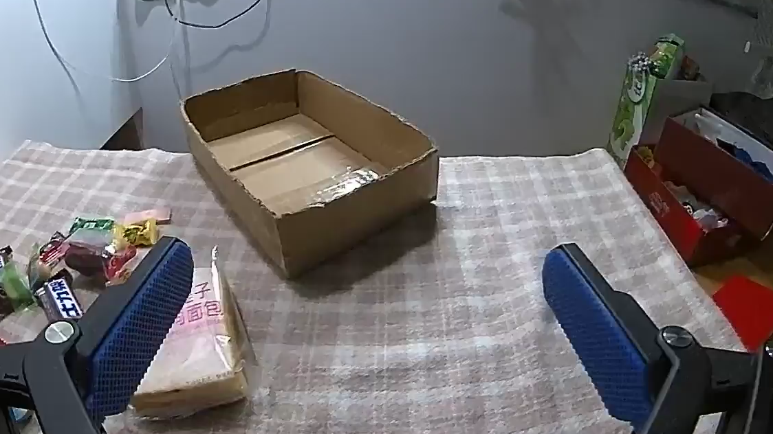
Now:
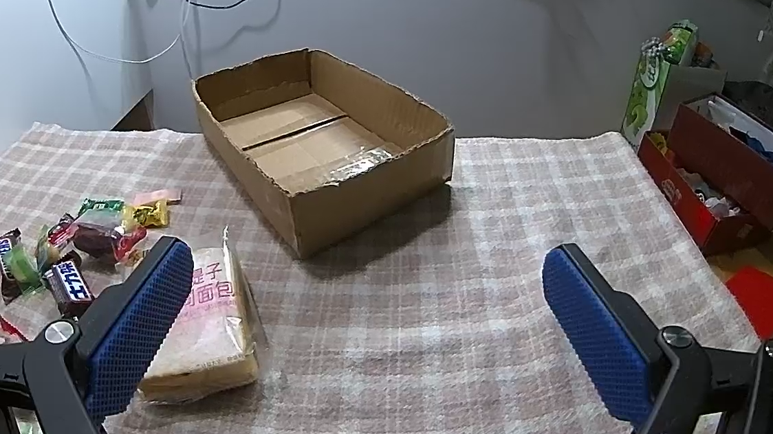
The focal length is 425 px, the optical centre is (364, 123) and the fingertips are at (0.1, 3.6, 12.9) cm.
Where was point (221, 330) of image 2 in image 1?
[210, 348]
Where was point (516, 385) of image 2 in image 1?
[501, 400]
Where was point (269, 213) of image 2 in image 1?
[256, 233]
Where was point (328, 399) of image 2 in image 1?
[316, 415]
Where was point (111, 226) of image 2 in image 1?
[101, 246]
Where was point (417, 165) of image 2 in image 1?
[402, 185]
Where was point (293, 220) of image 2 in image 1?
[280, 240]
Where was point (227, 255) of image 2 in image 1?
[216, 275]
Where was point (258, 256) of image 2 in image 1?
[246, 276]
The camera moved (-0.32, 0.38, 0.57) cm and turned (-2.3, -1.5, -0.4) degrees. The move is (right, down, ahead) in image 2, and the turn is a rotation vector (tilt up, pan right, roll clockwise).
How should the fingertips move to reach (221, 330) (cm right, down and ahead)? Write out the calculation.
Match in image 1: (210, 348)
Lens distortion: too large to triangulate
Depth ≈ 21.1 cm
Right of the camera ≈ -8.2 cm
Down from the camera ≈ 11.8 cm
From the fingertips = (right, down, depth) - fingertips = (-8.2, 11.8, 21.1) - (0.1, 3.6, 12.9) = (-8.3, 8.2, 8.2) cm
Between the fingers? no
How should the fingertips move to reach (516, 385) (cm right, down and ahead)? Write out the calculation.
Match in image 1: (501, 400)
Lens distortion: too large to triangulate
Depth ≈ 20.8 cm
Right of the camera ≈ 9.1 cm
Down from the camera ≈ 15.8 cm
From the fingertips = (right, down, depth) - fingertips = (9.1, 15.8, 20.8) - (0.1, 3.6, 12.9) = (9.0, 12.2, 7.9) cm
Between the fingers? no
